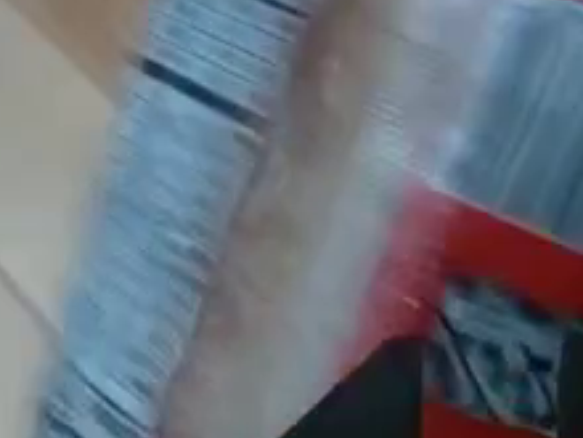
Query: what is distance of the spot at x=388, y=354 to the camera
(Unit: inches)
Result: Around 3.8 in.
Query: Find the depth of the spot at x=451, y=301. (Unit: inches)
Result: Around 4.7 in.
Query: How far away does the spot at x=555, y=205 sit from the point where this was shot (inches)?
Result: The depth is 4.4 in.
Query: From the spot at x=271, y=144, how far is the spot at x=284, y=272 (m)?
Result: About 0.022 m apart.
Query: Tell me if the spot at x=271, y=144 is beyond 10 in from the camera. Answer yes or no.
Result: no
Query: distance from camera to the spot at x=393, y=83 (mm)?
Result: Its depth is about 134 mm.
